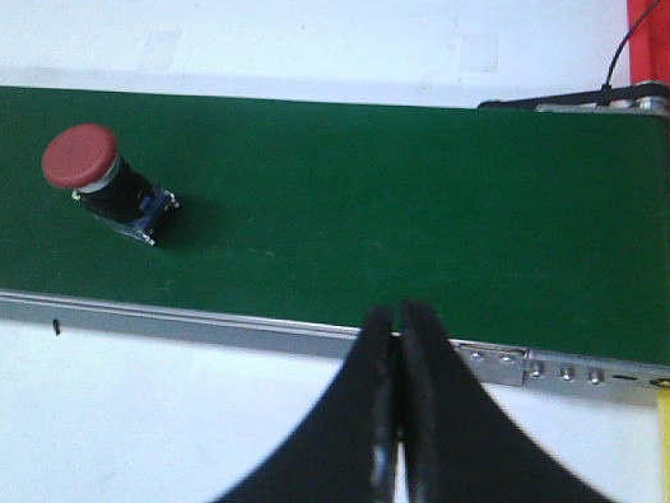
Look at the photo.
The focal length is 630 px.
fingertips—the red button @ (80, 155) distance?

25 centimetres.

